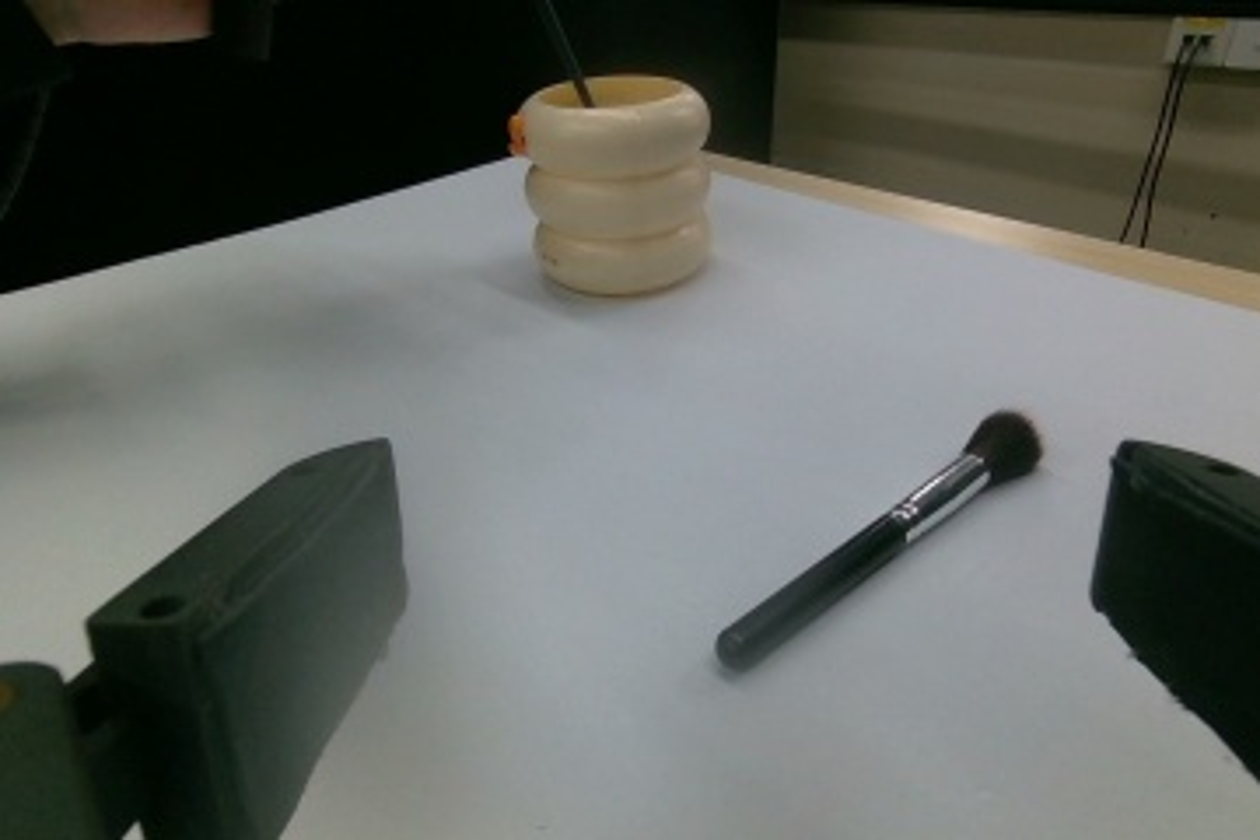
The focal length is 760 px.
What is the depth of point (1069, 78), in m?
1.334
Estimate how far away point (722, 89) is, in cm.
138.1
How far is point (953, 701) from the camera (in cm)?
20.1
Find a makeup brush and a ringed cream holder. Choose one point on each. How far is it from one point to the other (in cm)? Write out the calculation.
Makeup brush: at (999, 456), depth ≈ 26.8 cm
Ringed cream holder: at (617, 173), depth ≈ 37.3 cm
Difference across the image ≈ 19.7 cm
Depth difference = 37.3 - 26.8 = 10.5 cm
Straight-line distance = sqrt(difference across the image^2 + depth difference^2) = sqrt(19.7^2 + 10.5^2) = 22.3 cm
